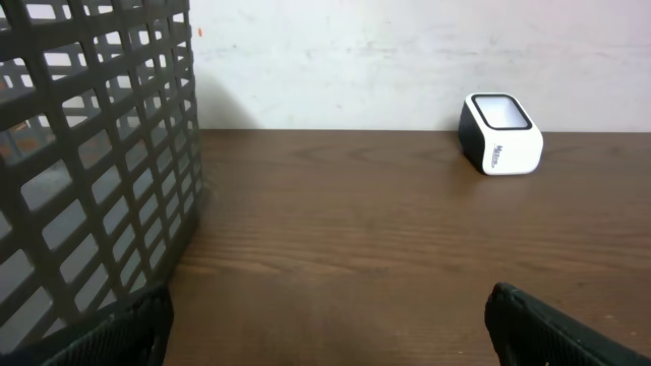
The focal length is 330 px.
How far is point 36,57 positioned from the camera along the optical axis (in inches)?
5.40

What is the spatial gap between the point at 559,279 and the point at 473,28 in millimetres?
397

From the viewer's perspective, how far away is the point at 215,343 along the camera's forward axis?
0.844ft

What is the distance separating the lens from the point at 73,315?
0.172 metres

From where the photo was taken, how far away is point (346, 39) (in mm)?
535

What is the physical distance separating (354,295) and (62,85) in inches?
10.05

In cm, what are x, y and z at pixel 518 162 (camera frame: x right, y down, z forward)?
(27.0, -3.0, 46.4)

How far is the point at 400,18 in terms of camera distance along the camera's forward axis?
0.517 metres

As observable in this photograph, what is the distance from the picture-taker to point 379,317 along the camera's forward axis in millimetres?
279

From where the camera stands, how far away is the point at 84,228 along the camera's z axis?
7.00 inches

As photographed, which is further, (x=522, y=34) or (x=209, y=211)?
(x=522, y=34)

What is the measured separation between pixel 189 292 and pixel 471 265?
272 mm

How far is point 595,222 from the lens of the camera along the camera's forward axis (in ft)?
1.283

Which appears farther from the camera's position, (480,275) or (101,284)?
(480,275)

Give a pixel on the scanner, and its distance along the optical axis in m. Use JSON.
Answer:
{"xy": [500, 135], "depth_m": 0.448}

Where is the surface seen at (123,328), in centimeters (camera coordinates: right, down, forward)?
(-4.7, 3.3, 7.5)

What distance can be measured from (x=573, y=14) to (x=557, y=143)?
20.7 centimetres
